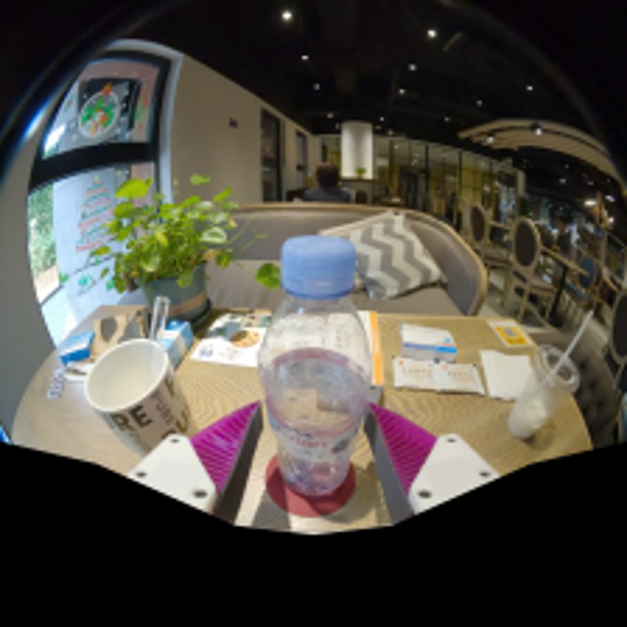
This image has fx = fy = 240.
The leafy green plant at (169, 230) is at a depth of 33 centimeters.
The wooden table at (477, 410) is at a depth of 26 centimeters.
The white paper cup at (135, 390) is at a depth of 18 centimeters.
The zigzag cushion at (398, 253) is at a depth of 105 centimeters.
Point (362, 275) is at a depth of 107 centimeters.
Point (222, 239) is at a depth of 33 centimeters.
Measured in 3D, the distance from the white paper cup at (135, 390) to the zigzag cushion at (398, 253) is 109 centimeters.
